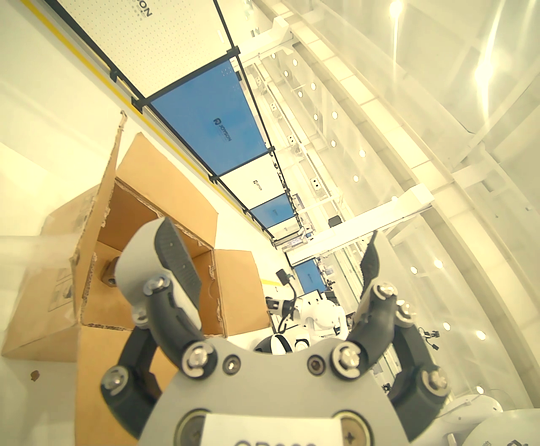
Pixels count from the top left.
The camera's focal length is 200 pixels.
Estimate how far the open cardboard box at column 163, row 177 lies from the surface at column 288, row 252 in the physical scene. I'd say 802 centimetres.
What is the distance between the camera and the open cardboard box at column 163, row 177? It's roughly 42 centimetres from the lens.
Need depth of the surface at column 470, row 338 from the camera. I'd estimate 712 centimetres.
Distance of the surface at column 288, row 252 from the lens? Somewhere near 830 centimetres.
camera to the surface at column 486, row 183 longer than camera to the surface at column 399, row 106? No
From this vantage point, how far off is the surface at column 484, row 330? 660 centimetres, roughly.
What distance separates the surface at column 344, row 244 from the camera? 801 centimetres from the camera.
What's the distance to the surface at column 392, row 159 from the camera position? Approximately 808 centimetres.
